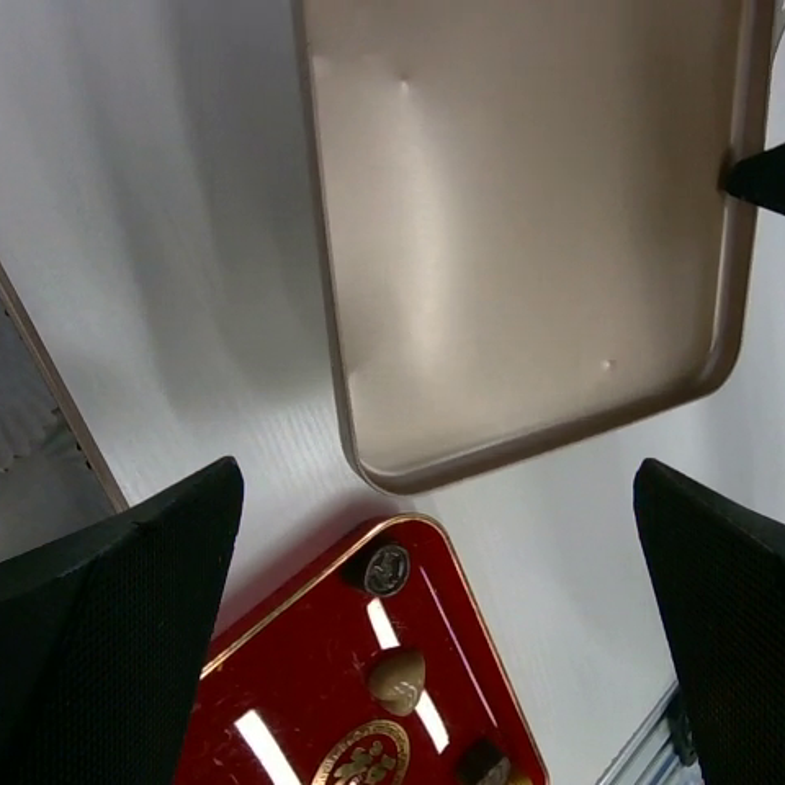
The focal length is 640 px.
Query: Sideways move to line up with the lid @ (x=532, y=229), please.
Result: right: 32mm
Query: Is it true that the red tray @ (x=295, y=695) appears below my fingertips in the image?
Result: yes
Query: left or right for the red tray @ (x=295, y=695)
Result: left
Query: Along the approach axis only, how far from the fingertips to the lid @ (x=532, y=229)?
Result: 100mm
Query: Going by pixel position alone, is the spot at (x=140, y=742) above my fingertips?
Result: no
